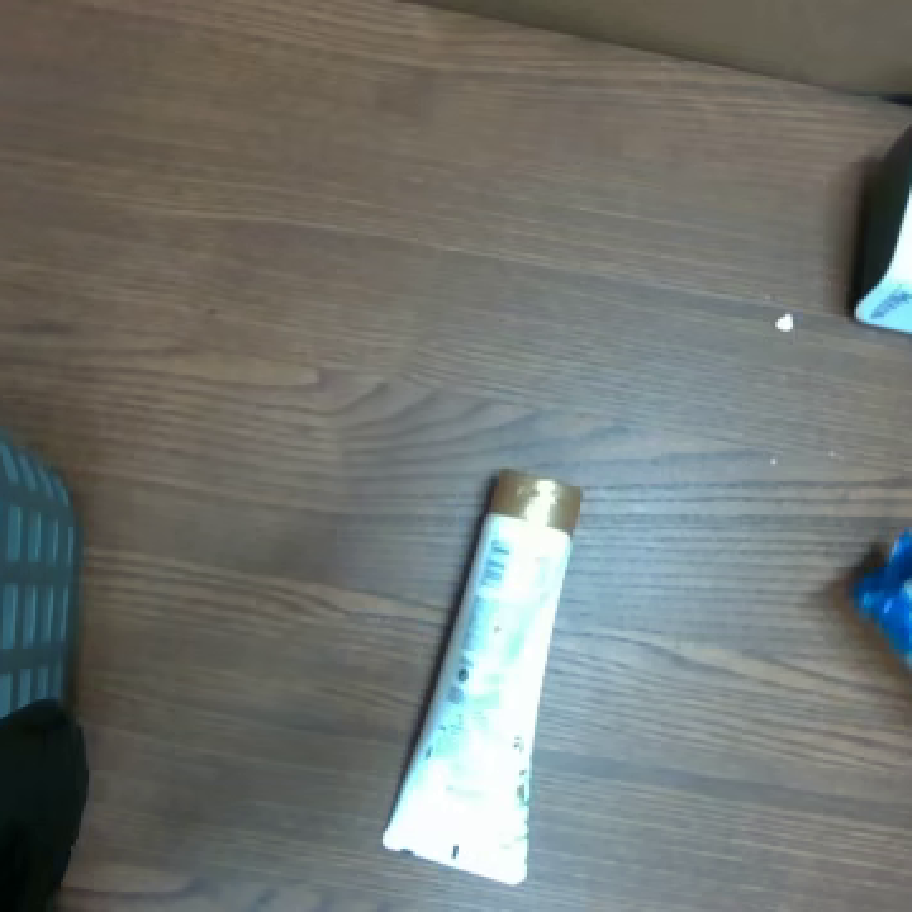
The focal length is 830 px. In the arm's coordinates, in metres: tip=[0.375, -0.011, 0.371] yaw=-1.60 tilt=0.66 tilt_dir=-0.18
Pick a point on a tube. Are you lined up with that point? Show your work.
Tube: at (457, 824)
Where the gripper would land if it went straight down: (423, 644)
Offset right in the image ≈ 0.020 m
Offset up in the image ≈ -0.092 m
Image right, in the arm's axes = (cos(yaw), sin(yaw)) = (cos(-1.60), sin(-1.60)) = (-0.029, -1.000)
Image up, in the arm's axes = (-sin(yaw), cos(yaw)) = (1.000, -0.029)
Move = offset right × image right + offset up × image up = 0.020 × (-0.029, -1.000) + (-0.092) × (1.000, -0.029) = (-0.093, -0.017) m
New position = tip + move = (0.375, -0.011) + (-0.093, -0.017) = (0.282, -0.028) m
Distance to move = √((-0.093)² + (-0.017)²) = 0.095 m
Lined up (within 0.02 m)? 0.095 ≥ 0.02, so no
